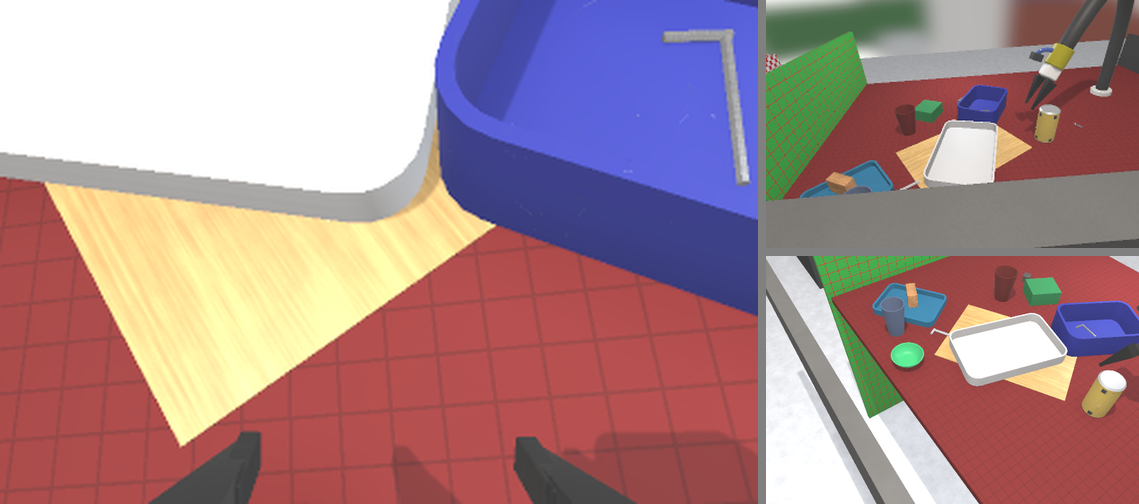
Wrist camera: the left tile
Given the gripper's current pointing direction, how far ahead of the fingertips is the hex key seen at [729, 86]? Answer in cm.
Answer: 13.7
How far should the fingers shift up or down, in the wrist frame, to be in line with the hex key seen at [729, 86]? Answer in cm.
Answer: 11.6 up
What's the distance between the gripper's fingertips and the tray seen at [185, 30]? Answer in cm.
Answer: 29.1
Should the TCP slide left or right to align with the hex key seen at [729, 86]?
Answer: right
